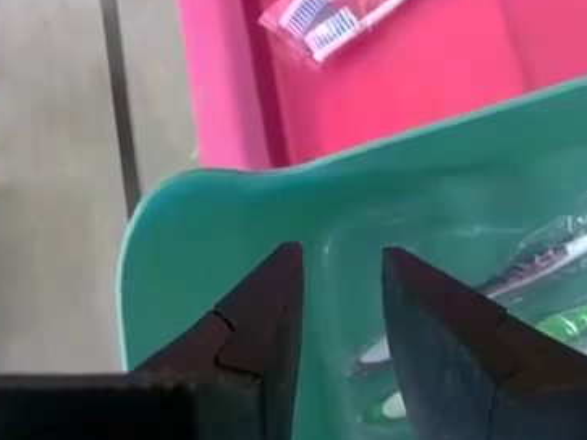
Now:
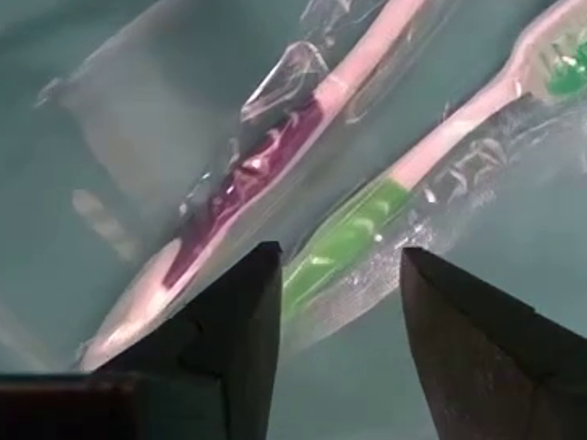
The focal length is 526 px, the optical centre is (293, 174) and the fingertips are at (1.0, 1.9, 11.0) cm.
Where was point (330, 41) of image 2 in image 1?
[583, 221]
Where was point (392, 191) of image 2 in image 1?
out of view
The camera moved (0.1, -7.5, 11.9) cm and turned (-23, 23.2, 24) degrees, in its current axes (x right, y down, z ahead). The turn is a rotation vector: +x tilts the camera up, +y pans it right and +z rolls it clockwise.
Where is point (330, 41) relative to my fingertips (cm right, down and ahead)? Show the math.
Same point in image 1: (583, 221)
Lens distortion: small
With the camera's turn undone = (583, 221) rotated by (23, -23.2, -24) degrees = (311, -61)
Disparity in y = -61 - 41 = -102 px
Pixels from centre = -61 - 174 = -235 px
Depth = (focal length * move down - pixels from centre * move ahead) / disparity = (526 * (-7.5) - (-235) * 11.9) / (-102) = (-3945 - (-2796.5)) / (-102) = -1148.5 / (-102) = 11.3 cm
Right of the camera = (x - centre x) * depth / focal length = (330 - 293) * 11.3 / 526 = 0.8 cm
Down from the camera = (y - centre y) * depth / focal length = (41 - 174) * 11.3 / 526 = -2.9 cm
From the fingertips = (right, down, depth) - fingertips = (0.8, -2.9, 11.3) - (1.0, 1.9, 11.0) = (-0.2, -4.8, 0.3) cm
Would the fingertips close on that exact spot? no
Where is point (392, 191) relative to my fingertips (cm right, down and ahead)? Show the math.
Same point in image 1: out of view, so can't triangulate
Depth: about 12.2 cm
Right of the camera = (x - centre x) * depth / focal length = (392 - 293) * 12.2 / 526 = 2.3 cm
Down from the camera = (y - centre y) * depth / focal length = (191 - 174) * 12.2 / 526 = 0.4 cm
From the fingertips = (right, down, depth) - fingertips = (2.3, 0.4, 12.2) - (1.0, 1.9, 11.0) = (1.3, -1.5, 1.2) cm
Would the fingertips close on that exact spot? no
